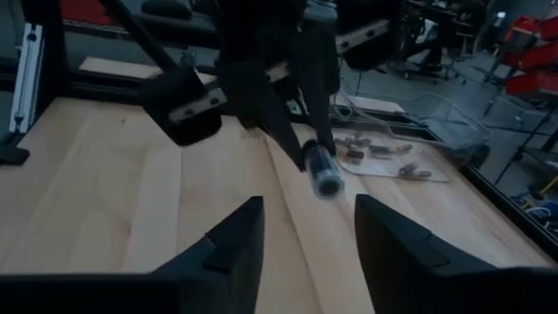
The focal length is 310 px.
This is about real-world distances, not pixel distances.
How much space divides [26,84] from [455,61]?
5275mm

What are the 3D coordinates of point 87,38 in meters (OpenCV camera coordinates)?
(-1.387, -0.855, 2.201)

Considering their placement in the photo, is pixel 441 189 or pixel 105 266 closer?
pixel 105 266

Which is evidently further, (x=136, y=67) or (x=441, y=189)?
(x=136, y=67)

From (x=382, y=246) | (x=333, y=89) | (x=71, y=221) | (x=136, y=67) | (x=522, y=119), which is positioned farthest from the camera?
(x=522, y=119)

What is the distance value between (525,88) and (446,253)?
4520mm

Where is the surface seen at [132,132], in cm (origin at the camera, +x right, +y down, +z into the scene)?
(-21.8, -3.7, 45.6)

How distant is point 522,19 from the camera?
4043mm

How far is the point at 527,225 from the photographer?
49.2 centimetres

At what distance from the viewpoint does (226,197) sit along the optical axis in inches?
15.47

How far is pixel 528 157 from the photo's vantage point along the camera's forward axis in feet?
9.301

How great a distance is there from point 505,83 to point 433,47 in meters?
1.027

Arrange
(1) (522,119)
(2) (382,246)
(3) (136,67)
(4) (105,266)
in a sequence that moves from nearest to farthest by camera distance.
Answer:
(2) (382,246)
(4) (105,266)
(3) (136,67)
(1) (522,119)

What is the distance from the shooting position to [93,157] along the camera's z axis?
0.390m

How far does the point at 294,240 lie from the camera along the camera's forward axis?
0.361 meters

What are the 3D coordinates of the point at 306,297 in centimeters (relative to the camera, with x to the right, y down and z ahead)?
(2.7, 13.8, 30.6)

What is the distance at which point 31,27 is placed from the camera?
0.414 m

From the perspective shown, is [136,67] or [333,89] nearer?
[333,89]

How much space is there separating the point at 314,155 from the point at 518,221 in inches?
20.38

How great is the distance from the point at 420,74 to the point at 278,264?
495.2cm

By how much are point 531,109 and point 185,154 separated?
4481 mm

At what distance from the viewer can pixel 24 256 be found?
269 mm

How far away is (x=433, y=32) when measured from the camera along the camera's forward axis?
420.5 centimetres
